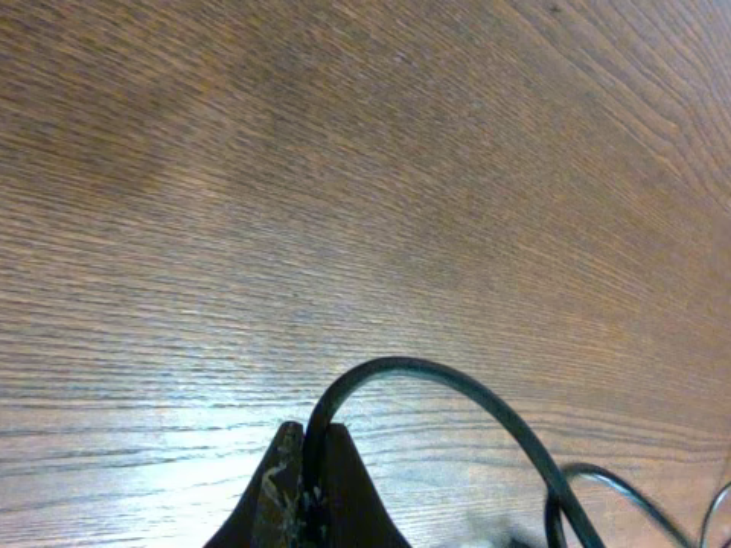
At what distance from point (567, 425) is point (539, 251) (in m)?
0.11

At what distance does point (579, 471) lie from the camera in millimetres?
296

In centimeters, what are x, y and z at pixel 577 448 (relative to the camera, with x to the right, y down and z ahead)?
(11.8, 9.7, 28.5)

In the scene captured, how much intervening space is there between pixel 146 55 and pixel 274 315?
0.07m

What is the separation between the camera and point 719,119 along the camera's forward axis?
26.3 cm

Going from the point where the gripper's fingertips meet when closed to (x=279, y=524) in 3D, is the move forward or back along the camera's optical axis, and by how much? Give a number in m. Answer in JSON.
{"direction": "back", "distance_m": 0.036}

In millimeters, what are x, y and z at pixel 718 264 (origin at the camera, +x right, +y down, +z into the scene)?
(215, -6, 319)

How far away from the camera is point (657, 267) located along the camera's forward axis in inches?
10.79

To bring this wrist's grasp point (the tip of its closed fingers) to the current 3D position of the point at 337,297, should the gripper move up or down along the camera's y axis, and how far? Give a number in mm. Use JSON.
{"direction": "up", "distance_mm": 27}

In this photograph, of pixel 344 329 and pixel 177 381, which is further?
pixel 344 329

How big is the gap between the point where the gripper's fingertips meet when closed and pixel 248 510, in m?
0.03

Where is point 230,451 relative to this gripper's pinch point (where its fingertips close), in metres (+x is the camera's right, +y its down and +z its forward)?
(-0.032, 0.020, 0.052)

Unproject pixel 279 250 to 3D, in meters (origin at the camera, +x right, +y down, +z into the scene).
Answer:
(-0.024, -0.007, 0.137)

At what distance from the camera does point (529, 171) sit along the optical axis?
189 millimetres

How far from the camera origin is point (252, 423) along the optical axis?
0.489 feet

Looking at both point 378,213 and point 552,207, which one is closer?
point 378,213

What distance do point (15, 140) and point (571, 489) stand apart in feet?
1.04

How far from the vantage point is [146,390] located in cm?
12.6

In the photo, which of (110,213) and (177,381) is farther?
(177,381)

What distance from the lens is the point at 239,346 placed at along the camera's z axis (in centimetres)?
13.8

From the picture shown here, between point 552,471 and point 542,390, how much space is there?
0.189 feet

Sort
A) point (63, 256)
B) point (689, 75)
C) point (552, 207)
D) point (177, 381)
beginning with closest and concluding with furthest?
point (63, 256), point (177, 381), point (552, 207), point (689, 75)

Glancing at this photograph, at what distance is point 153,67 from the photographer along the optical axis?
0.10 m

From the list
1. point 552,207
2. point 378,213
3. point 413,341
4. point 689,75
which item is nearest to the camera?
point 378,213

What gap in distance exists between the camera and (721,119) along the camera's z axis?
0.26m

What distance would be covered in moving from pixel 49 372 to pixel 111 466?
0.109ft

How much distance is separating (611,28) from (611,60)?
0.038 ft
